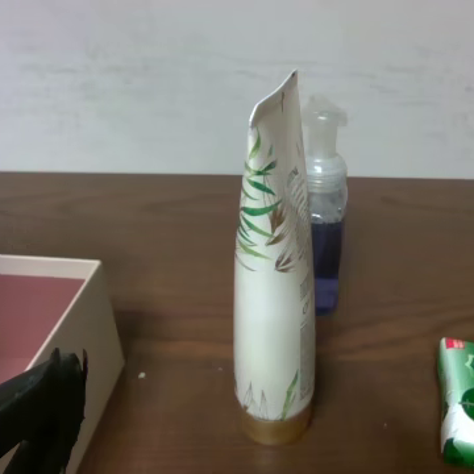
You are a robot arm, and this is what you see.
### Does nudging the green Dettol soap at (473, 364) on its right side, as the camera sees it, move it farther or closer, relative to the white leaf-printed tube at (274, 271)?
Closer

### In a mirrored copy of the camera image, which side of the white leaf-printed tube at (274, 271) would the green Dettol soap at (473, 364) appear on: left or right?
Left

### Suppose the wrist-camera picture is spun 180 degrees. Of the white leaf-printed tube at (274, 271) or the green Dettol soap at (473, 364), which ends up closer to the image's bottom?
The white leaf-printed tube

### If you swept your eyes down from the top edge of the picture, which of the white leaf-printed tube at (274, 271) or the green Dettol soap at (473, 364) would you come to first?
The white leaf-printed tube

